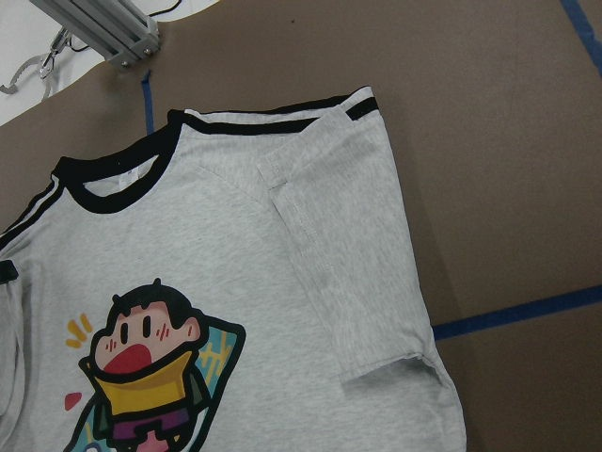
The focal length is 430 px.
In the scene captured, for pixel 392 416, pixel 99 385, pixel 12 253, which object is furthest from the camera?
pixel 12 253

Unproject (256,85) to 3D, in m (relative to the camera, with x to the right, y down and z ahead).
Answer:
(-0.046, -0.139, 0.434)

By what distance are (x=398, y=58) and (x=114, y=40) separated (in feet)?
1.016

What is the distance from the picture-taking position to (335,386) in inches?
12.73

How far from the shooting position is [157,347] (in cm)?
39.5

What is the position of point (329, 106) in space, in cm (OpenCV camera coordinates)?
(2.5, -10.5, 39.0)

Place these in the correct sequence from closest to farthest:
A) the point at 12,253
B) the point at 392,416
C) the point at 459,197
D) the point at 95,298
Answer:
the point at 392,416
the point at 459,197
the point at 95,298
the point at 12,253

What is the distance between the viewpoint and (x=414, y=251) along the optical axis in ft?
1.081

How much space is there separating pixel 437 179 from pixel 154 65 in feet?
1.163

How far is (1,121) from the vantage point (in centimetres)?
79.7

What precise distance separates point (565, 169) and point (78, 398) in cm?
46.1

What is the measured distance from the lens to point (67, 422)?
1.355ft

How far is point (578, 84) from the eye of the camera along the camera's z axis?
312 mm

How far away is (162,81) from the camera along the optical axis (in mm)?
491

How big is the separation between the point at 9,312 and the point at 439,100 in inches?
19.72

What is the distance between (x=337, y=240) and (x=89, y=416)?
0.934 ft

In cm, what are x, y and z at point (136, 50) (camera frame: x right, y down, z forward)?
(-18.6, -19.6, 49.0)

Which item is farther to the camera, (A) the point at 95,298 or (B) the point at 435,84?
(A) the point at 95,298

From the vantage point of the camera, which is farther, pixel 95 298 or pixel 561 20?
pixel 95 298

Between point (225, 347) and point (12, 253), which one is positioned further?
point (12, 253)

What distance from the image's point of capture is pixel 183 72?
48.0cm

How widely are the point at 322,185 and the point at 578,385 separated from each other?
228 millimetres

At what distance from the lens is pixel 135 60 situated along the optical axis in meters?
0.504
